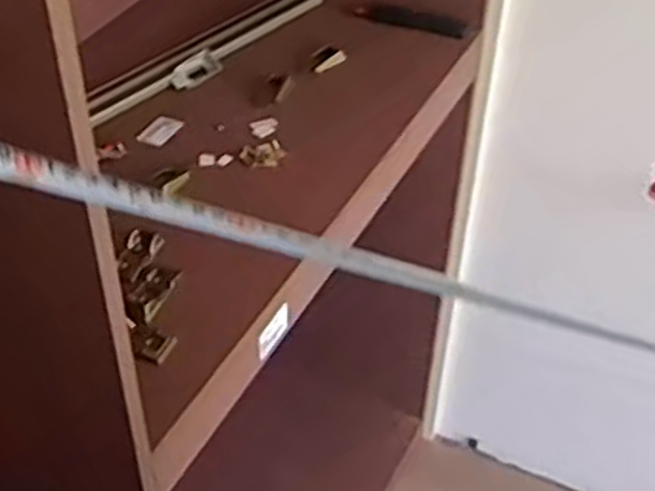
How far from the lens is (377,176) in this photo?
1128 mm

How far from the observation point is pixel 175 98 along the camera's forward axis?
121.5 centimetres

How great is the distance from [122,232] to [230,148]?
0.643ft

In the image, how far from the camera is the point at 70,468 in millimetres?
1083

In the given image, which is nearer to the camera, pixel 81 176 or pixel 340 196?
pixel 81 176

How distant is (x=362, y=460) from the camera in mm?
1839

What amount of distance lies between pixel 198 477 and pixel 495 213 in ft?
2.424

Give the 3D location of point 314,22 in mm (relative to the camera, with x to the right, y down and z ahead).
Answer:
(-26, -340, 1355)

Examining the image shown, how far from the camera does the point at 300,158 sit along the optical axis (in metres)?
1.119

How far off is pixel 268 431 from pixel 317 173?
83.4 centimetres

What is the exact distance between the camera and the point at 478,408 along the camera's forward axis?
2008 mm

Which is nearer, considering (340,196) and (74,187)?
(74,187)

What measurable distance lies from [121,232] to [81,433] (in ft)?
0.946

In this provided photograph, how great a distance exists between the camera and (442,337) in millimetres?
1753

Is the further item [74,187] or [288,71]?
[288,71]

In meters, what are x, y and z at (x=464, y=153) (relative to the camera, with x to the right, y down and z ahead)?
(0.213, -0.150, 1.509)

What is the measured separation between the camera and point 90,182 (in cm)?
38.0

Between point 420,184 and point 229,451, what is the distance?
65.6 cm

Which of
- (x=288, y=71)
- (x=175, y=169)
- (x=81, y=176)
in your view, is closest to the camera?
(x=81, y=176)

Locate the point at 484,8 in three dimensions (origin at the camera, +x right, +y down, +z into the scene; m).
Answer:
(0.219, -0.347, 1.357)

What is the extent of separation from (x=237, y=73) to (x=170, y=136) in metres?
0.167

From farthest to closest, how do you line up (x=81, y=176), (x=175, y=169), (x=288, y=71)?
(x=288, y=71) > (x=175, y=169) > (x=81, y=176)

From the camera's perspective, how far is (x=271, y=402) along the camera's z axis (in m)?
1.824
